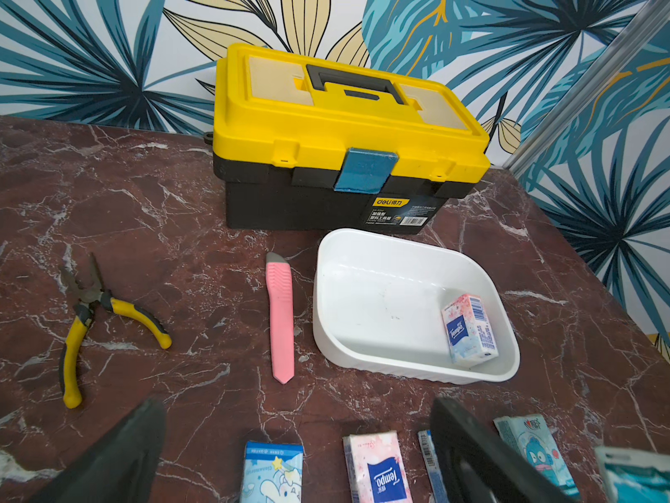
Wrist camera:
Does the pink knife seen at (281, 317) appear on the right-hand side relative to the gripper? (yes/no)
no
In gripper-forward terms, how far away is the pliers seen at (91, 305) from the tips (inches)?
7.3 in
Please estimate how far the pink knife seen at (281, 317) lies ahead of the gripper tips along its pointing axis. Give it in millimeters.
209 mm
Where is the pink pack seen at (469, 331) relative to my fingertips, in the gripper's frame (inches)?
8.5 in to the right, 6.1 in down, 8.2 in forward
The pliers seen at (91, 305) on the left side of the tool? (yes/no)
yes
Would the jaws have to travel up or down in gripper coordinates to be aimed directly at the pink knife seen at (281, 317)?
down
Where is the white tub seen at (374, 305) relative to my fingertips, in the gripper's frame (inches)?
4.3 in to the right, 6.0 in down, 10.0 in forward
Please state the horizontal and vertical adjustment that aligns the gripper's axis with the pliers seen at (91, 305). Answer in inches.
8.8 in to the left, 3.9 in down
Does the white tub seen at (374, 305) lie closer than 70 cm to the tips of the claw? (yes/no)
yes
